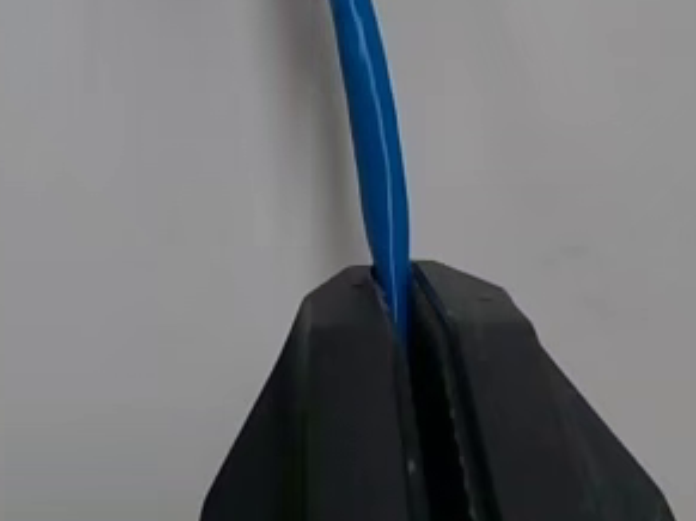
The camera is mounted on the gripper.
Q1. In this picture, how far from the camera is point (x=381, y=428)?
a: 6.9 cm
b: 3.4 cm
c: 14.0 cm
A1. a: 6.9 cm

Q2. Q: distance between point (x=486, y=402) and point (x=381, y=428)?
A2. 0.8 cm

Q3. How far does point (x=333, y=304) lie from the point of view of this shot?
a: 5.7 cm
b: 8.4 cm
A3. b: 8.4 cm

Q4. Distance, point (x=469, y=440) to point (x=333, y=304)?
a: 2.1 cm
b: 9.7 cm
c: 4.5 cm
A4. a: 2.1 cm

